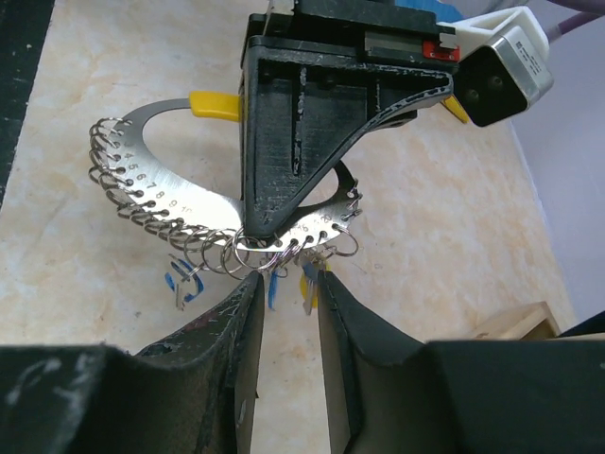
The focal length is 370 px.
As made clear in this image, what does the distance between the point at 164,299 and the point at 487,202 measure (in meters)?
0.474

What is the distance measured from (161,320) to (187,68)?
235 mm

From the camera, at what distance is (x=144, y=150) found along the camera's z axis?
18.3cm

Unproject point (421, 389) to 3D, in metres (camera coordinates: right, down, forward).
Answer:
(0.013, 0.018, 0.041)

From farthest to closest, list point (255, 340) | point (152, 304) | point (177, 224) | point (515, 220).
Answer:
point (515, 220) > point (152, 304) > point (177, 224) > point (255, 340)

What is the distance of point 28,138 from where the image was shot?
9.94 inches

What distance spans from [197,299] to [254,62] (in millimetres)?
177

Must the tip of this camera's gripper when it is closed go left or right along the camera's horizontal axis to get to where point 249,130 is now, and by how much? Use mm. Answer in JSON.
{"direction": "left", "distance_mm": 20}

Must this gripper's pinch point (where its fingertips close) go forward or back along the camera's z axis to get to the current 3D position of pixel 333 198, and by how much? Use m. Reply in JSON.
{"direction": "forward", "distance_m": 0.048}

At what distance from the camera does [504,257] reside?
51.0 cm

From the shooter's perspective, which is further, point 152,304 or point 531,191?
point 531,191

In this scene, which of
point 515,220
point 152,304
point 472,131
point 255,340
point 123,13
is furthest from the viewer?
point 472,131

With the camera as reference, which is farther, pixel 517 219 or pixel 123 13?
pixel 517 219

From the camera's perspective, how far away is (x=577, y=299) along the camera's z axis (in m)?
0.564

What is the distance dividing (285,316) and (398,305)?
13.1 centimetres

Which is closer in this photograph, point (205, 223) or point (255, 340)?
point (255, 340)

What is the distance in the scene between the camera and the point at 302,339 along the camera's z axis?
0.303m

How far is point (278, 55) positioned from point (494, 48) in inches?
4.30

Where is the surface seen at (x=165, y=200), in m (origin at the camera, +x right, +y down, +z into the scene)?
(-0.064, -0.014, 0.174)

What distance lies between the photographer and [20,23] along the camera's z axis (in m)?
0.288

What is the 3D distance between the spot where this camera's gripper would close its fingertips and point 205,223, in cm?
5.3

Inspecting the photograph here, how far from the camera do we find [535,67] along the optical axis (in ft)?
0.613

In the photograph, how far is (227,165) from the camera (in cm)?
32.9

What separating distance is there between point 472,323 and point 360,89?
13.54 inches

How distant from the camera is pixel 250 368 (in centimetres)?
10.0

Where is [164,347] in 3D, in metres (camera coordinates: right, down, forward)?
(-0.029, 0.024, 0.076)

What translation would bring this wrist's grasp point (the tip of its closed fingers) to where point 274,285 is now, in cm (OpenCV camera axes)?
(-1.9, 2.5, 15.6)
